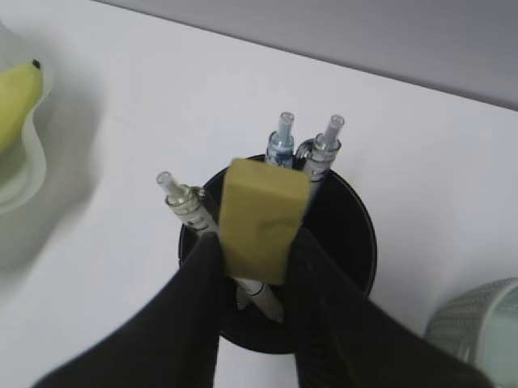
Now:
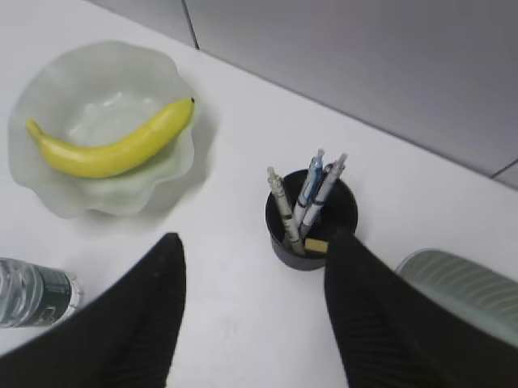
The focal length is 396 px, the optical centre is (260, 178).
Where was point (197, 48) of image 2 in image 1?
out of view
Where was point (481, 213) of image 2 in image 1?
out of view
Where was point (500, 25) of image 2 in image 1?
out of view
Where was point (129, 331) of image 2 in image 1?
on the gripper
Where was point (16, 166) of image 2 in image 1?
out of view
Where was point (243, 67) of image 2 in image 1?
[131, 2]
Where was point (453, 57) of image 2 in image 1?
out of view
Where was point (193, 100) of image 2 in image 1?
[37, 65]
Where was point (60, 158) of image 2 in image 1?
out of view
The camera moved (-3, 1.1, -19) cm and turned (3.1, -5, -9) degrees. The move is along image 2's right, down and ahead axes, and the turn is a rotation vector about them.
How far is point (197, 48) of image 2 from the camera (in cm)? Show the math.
Match in image 1: out of view, so can't triangulate
Estimated depth: about 54.4 cm
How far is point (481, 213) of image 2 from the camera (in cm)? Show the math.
Match in image 1: out of view, so can't triangulate
Estimated depth: about 45.3 cm
